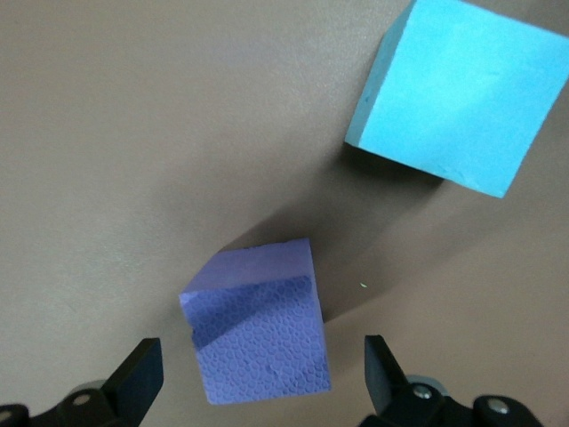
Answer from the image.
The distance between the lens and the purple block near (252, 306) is 149 millimetres.
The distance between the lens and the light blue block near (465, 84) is 123 millimetres.
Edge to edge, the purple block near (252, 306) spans 58 millimetres.
